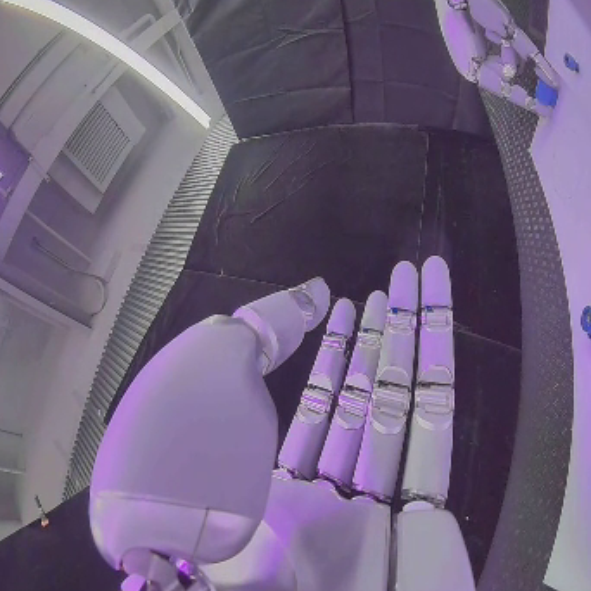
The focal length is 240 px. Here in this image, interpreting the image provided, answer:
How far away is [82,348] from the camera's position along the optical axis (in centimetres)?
121.6

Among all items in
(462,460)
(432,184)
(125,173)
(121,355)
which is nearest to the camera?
(462,460)

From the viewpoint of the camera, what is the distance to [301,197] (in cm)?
103.0

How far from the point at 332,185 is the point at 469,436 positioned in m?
0.89

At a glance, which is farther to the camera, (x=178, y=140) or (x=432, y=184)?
(x=178, y=140)

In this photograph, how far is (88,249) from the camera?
135.7cm

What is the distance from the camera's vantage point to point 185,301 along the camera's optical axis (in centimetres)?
103.7

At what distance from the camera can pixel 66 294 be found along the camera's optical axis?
1205mm

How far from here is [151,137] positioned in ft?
5.82

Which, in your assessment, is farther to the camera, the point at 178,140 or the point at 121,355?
the point at 178,140

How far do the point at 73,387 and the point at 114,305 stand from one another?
0.59m

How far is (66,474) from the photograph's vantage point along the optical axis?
91.7 cm

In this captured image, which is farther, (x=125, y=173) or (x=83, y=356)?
(x=125, y=173)

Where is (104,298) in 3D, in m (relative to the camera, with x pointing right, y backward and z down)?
(-1.423, -1.397, -0.037)

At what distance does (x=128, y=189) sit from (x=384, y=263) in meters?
1.98

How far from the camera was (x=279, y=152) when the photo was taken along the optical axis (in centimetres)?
124.2

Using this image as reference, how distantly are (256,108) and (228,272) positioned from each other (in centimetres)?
85.7

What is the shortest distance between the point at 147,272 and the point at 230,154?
0.84 m

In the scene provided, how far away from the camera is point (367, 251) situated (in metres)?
0.81

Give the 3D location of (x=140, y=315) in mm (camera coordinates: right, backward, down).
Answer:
(-946, -1240, 71)

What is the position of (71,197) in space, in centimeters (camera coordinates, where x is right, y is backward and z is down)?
(-168.2, -125.8, -69.8)

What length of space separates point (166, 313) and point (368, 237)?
95.6 cm

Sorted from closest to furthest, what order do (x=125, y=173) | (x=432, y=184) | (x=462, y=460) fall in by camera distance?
(x=462, y=460) < (x=432, y=184) < (x=125, y=173)
